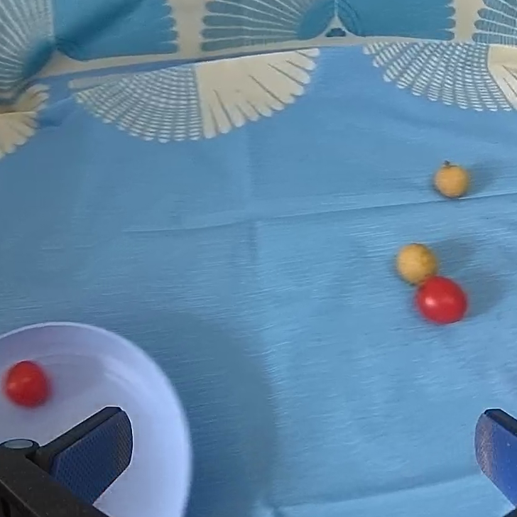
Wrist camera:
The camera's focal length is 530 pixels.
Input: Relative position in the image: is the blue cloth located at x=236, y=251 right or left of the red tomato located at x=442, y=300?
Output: left
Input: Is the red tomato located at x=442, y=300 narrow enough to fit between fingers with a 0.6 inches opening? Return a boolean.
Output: false
